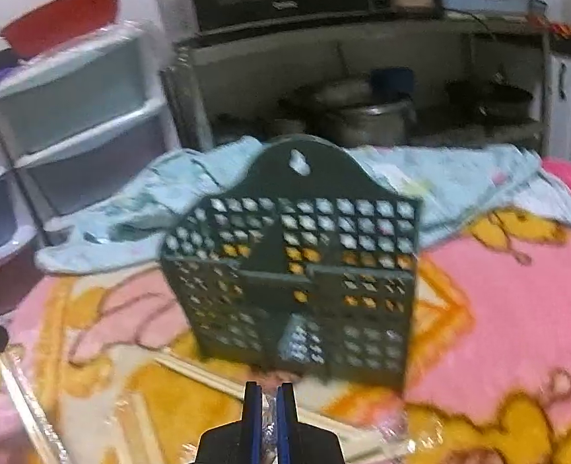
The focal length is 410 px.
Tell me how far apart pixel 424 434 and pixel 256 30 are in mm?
772

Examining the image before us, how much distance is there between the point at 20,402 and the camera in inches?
12.11

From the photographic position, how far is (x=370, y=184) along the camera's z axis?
0.275m

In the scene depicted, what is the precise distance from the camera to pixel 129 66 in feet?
2.360

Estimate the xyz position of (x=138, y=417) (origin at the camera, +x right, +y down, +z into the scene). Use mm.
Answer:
(-117, 144, 281)

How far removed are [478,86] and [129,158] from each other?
1169 mm

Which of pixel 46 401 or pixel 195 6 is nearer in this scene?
pixel 46 401

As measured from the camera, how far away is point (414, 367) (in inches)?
11.28

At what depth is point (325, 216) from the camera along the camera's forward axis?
11.80 inches

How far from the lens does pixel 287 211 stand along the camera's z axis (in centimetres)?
30.9

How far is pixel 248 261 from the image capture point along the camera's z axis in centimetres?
26.8

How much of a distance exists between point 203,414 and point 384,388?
137mm

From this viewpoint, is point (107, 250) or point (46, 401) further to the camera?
point (107, 250)

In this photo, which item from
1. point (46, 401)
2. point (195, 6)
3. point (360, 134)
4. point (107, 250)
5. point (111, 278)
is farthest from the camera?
point (360, 134)

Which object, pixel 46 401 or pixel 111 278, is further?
pixel 111 278

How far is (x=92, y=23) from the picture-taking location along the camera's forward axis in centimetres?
67.1

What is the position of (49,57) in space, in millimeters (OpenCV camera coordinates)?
(-429, -346, 619)

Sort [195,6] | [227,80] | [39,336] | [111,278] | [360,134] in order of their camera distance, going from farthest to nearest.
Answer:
[227,80] > [360,134] > [195,6] > [111,278] > [39,336]

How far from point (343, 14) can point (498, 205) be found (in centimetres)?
56.4

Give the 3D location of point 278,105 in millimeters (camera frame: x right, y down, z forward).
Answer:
(-18, -372, 1149)

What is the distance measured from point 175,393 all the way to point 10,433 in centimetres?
17.3

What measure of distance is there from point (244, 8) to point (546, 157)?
3.786 feet

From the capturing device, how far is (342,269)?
232 millimetres
